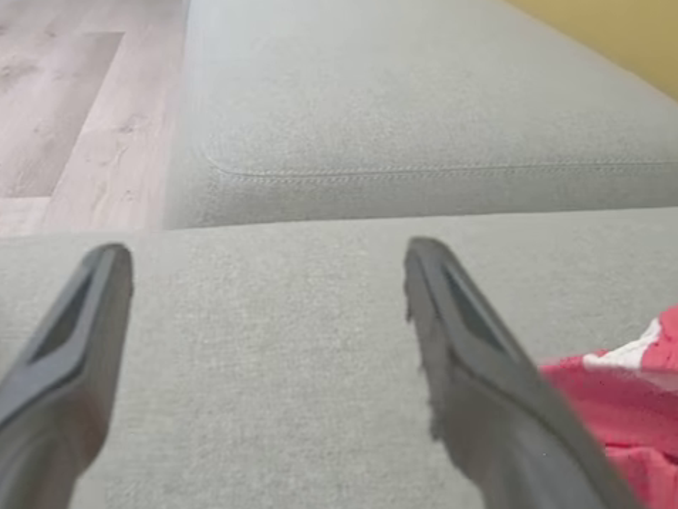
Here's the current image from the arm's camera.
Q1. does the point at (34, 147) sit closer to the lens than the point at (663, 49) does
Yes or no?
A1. No

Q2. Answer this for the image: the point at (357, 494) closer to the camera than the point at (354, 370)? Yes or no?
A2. Yes

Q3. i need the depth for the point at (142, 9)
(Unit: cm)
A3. 260.9 centimetres

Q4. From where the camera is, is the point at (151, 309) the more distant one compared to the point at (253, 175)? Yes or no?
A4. No

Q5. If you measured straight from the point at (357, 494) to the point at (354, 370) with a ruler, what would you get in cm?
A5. 7.0 centimetres

